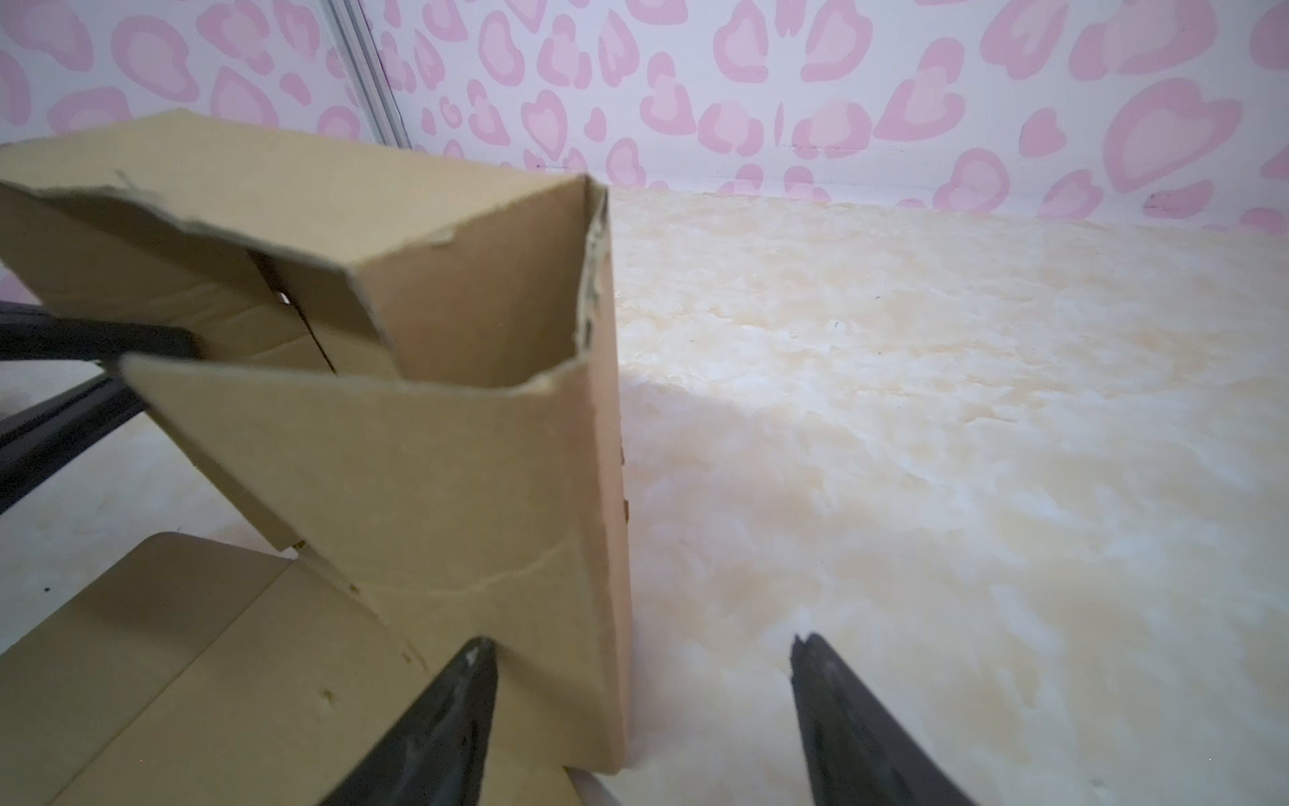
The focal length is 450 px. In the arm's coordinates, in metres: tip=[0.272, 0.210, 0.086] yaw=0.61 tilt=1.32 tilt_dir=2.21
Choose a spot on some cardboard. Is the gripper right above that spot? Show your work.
Cardboard: pixel (391, 289)
Where the gripper would land: (664, 771)
Offset right in the picture ≈ -0.029 m
Offset up in the picture ≈ 0.024 m
Picture right, in the arm's axes = (cos(yaw), sin(yaw)) = (cos(0.61), sin(0.61)) = (0.820, 0.573)
Picture up, in the arm's axes = (-sin(yaw), cos(yaw)) = (-0.573, 0.820)
Move = offset right × picture right + offset up × picture up = -0.029 × (0.820, 0.573) + 0.024 × (-0.573, 0.820) = (-0.038, 0.003) m
Target = tip + move = (0.272, 0.210) + (-0.038, 0.003) = (0.234, 0.213) m
Distance to move = √((-0.038)² + 0.003²) = 0.038 m
Lined up (within 0.02 m)? 0.038 ≥ 0.02, so no
